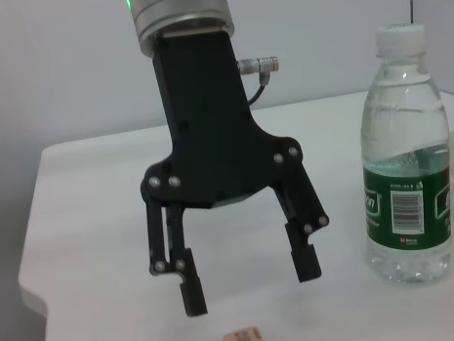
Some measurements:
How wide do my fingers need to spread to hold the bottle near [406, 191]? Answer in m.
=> 0.058
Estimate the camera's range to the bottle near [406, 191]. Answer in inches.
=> 15.6
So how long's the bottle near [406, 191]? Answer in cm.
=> 17.7
